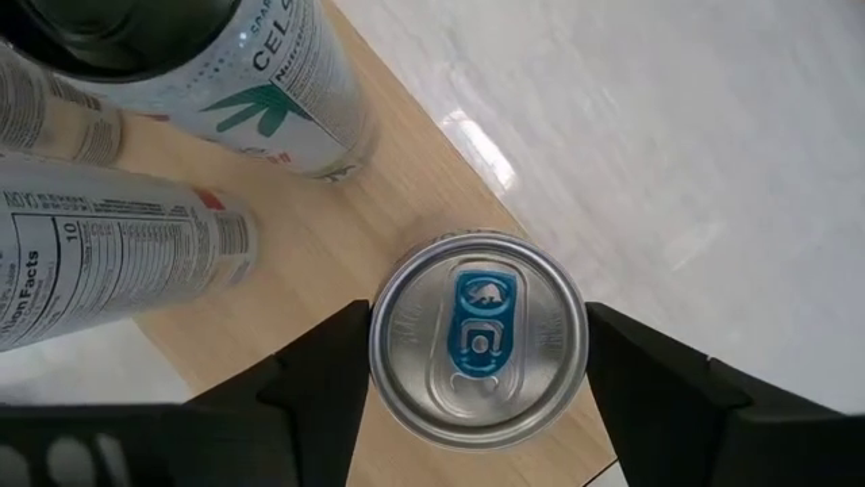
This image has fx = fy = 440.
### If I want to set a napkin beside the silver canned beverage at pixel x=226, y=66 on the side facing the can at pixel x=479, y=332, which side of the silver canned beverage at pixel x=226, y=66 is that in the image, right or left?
right

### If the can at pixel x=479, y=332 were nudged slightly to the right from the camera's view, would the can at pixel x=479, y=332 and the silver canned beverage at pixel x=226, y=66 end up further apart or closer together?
further apart

